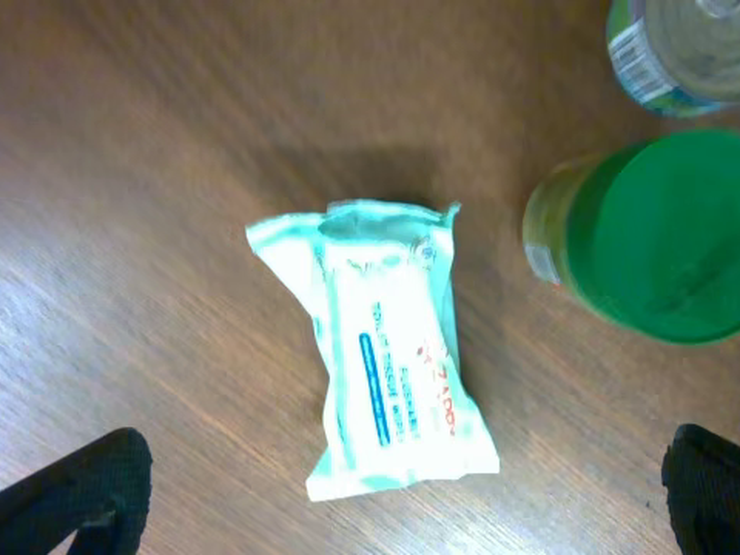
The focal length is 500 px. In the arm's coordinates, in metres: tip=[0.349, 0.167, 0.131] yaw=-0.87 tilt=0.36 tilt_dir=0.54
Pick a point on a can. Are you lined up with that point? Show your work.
Can: at (709, 47)
Spot straight below the gripper: (407, 336)
Error right in the image ~ 0.118 m
Error up in the image ~ 0.115 m
Image right, in the arm's axes = (cos(yaw), sin(yaw)) = (cos(-0.87), sin(-0.87)) = (0.645, -0.764)
Image up, in the arm's axes = (-sin(yaw), cos(yaw)) = (0.764, 0.645)
Move = error right * image right + error up * image up = 0.118 * (0.645, -0.764) + 0.115 * (0.764, 0.645) = (0.164, -0.016) m
New position = tip + move = (0.349, 0.167) + (0.164, -0.016) = (0.513, 0.151) m
Distance to move = sqrt(0.164**2 + (-0.016)**2) = 0.165 m
Lined up (within 0.02 m)? 0.165 >= 0.02, so no
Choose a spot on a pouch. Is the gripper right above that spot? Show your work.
Pouch: at (389, 347)
Spot straight below the gripper: (407, 336)
Error right in the image ~ -0.007 m
Error up in the image ~ -0.004 m
Image right, in the arm's axes = (cos(yaw), sin(yaw)) = (cos(-0.87), sin(-0.87)) = (0.645, -0.764)
Image up, in the arm's axes = (-sin(yaw), cos(yaw)) = (0.764, 0.645)
Move = error right * image right + error up * image up = -0.007 * (0.645, -0.764) + (-0.004) * (0.764, 0.645) = (-0.008, 0.003) m
New position = tip + move = (0.349, 0.167) + (-0.008, 0.003) = (0.341, 0.170) m
Distance to move = sqrt((-0.008)**2 + 0.003**2) = 0.009 m
Lined up (within 0.02 m)? 0.009 < 0.02, so yes
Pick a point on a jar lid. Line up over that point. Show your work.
Jar lid: at (686, 232)
Spot straight below the gripper: (407, 336)
Error right in the image ~ 0.084 m
Error up in the image ~ 0.043 m
Image right, in the arm's axes = (cos(yaw), sin(yaw)) = (cos(-0.87), sin(-0.87)) = (0.645, -0.764)
Image up, in the arm's axes = (-sin(yaw), cos(yaw)) = (0.764, 0.645)
Move = error right * image right + error up * image up = 0.084 * (0.645, -0.764) + 0.043 * (0.764, 0.645) = (0.087, -0.036) m
New position = tip + move = (0.349, 0.167) + (0.087, -0.036) = (0.436, 0.131) m
Distance to move = sqrt(0.087**2 + (-0.036)**2) = 0.094 m
Lined up before the move (within 0.02 m)? 0.094 >= 0.02, so no
